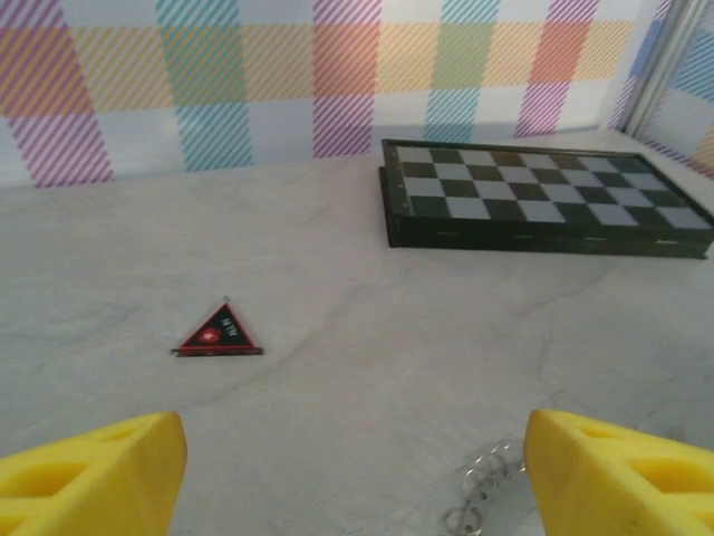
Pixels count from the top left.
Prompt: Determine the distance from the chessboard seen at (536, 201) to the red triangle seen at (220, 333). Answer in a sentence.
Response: The estimated distance from the red triangle seen at (220, 333) to the chessboard seen at (536, 201) is 35.4 centimeters.

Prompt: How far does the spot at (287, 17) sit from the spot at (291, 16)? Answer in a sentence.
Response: The direct distance between the spot at (291, 16) and the spot at (287, 17) works out to 0.5 centimeters.

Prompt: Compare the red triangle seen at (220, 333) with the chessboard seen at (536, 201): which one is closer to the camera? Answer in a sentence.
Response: Measured from the camera, the closer of the red triangle seen at (220, 333) and the chessboard seen at (536, 201) is the red triangle.

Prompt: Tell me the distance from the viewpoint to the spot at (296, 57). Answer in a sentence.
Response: The range from the camera to the spot at (296, 57) is 54.2 centimeters.

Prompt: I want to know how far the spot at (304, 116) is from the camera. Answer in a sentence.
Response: The camera sees the spot at (304, 116) at a depth of 59.0 centimeters.

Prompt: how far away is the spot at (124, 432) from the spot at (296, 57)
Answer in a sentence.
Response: The spot at (124, 432) lies at a distance from the spot at (296, 57) of about 54.7 centimeters.

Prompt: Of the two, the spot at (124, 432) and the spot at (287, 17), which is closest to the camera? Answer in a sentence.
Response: Between the spot at (287, 17) and the spot at (124, 432), the nearer to the camera turns out to be the spot at (124, 432).

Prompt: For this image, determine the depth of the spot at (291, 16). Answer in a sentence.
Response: By my estimate, the spot at (291, 16) is 51.2 centimeters from the camera.

